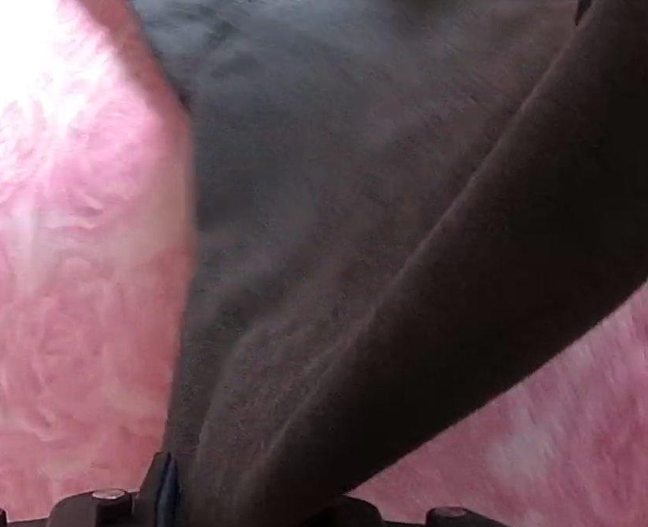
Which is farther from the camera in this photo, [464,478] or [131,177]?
[131,177]

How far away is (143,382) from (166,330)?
34mm

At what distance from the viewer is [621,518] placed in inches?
8.17

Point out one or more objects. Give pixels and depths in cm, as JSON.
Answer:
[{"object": "fluffy pink blanket", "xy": [41, 299], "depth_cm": 36.6}]

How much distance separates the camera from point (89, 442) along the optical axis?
32.4 cm

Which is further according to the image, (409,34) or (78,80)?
(78,80)

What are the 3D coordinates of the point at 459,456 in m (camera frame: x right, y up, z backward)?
(0.060, -0.080, -0.236)

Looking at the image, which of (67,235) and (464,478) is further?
(67,235)

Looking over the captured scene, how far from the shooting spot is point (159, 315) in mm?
321

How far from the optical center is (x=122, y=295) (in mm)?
336

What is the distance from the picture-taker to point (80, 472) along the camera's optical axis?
321 millimetres

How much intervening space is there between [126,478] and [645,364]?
280 millimetres

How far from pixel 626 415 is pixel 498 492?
65mm

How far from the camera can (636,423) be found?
21.4 cm

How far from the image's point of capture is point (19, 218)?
39.4 centimetres

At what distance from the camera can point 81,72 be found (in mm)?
396

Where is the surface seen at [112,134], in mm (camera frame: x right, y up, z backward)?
(-138, 91, -368)

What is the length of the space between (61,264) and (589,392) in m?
0.33
